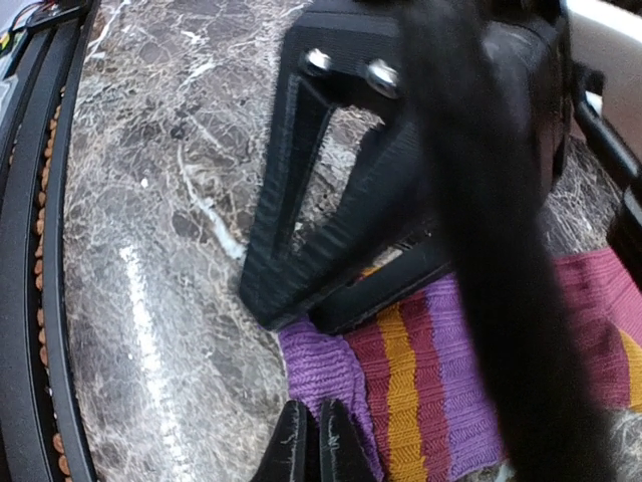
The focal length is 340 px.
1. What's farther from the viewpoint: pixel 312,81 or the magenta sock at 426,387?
The magenta sock at 426,387.
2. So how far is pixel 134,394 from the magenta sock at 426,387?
9.6 cm.
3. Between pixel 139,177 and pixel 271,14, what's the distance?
17.9 cm.
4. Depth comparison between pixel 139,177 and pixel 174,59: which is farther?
Pixel 174,59.
